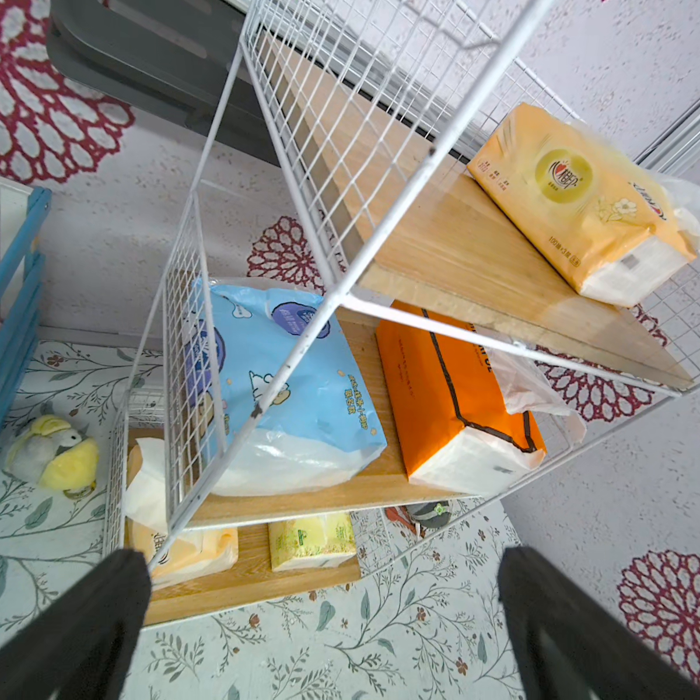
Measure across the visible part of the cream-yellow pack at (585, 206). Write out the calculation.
Physical size ≈ 14.2 cm
Opposite edges: (495, 131), (669, 277)
Apparent size = sqrt((669 - 495)^2 + (277 - 131)^2) = 227 px
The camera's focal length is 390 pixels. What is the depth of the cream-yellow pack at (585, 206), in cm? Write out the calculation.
Depth = focal length * physical size / apparent size = 390 * 14.2 / 227 = 24.4 cm
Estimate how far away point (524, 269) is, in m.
0.200
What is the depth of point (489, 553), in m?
0.671
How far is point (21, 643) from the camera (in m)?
0.061
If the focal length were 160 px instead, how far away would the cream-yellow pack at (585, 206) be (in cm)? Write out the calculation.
Depth = focal length * physical size / apparent size = 160 * 14.2 / 227 = 10.0 cm
